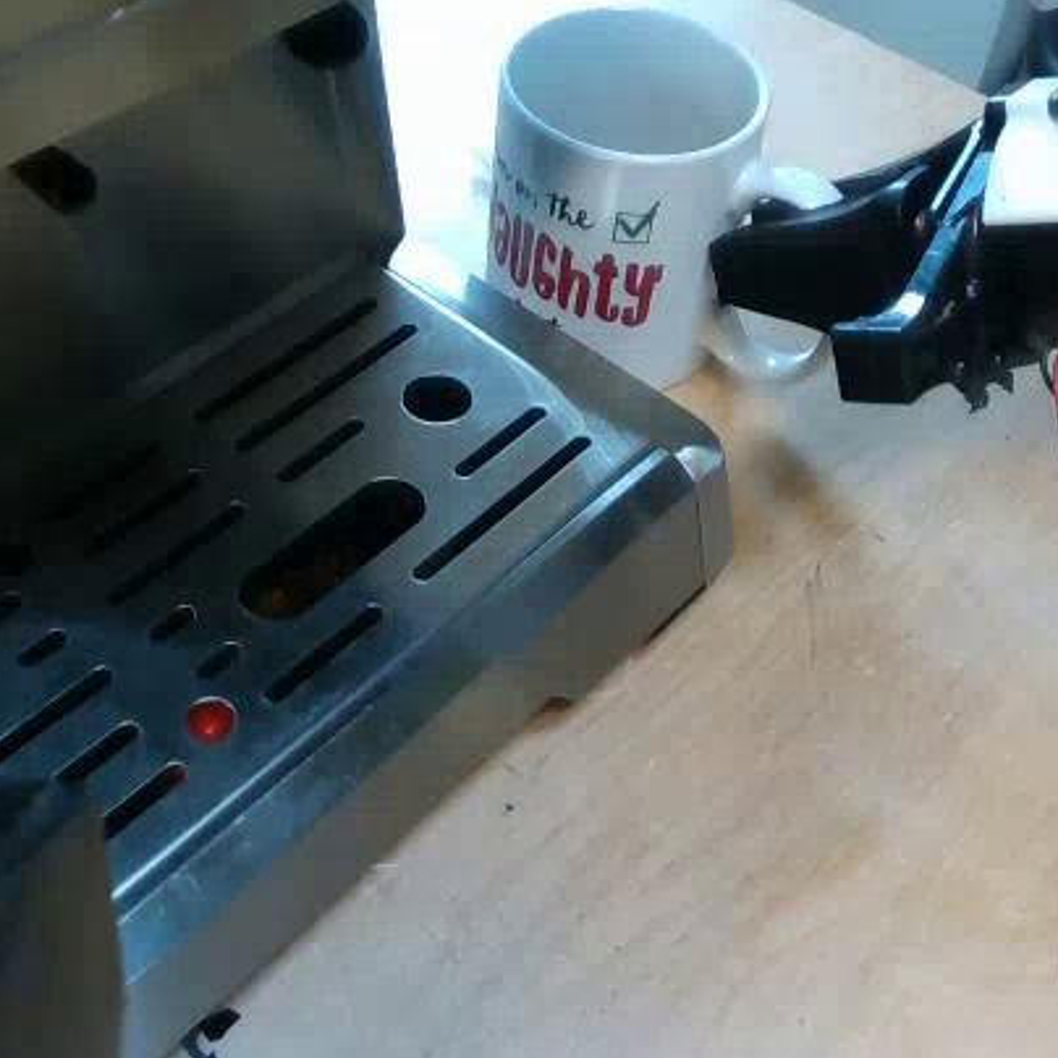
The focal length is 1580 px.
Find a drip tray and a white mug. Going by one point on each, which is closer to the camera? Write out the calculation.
Drip tray: at (370, 535), depth ~ 39.5 cm
White mug: at (632, 129), depth ~ 50.9 cm
Comparison: 39.5 < 50.9
Closer to the camera: drip tray
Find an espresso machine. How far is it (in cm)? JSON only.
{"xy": [137, 519], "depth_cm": 38.7}
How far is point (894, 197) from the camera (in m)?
0.426
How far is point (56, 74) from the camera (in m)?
0.202
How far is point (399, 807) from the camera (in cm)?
37.3
